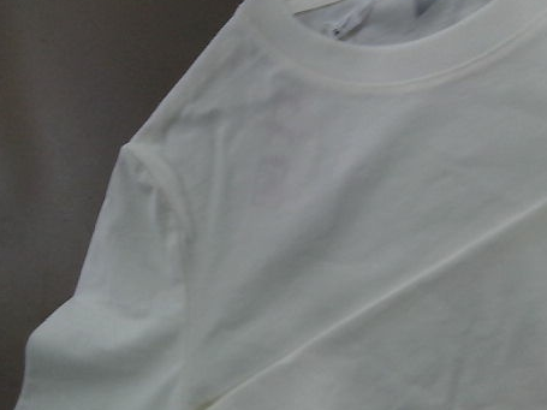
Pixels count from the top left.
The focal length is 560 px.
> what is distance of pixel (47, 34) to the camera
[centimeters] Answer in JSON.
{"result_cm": 40.2}
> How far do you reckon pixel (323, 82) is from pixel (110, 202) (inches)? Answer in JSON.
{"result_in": 6.2}
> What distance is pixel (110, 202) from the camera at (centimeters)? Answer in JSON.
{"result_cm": 36.0}
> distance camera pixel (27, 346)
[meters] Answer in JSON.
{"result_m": 0.375}
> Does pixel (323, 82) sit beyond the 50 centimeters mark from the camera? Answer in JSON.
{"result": false}
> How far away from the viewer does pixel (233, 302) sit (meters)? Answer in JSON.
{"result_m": 0.311}
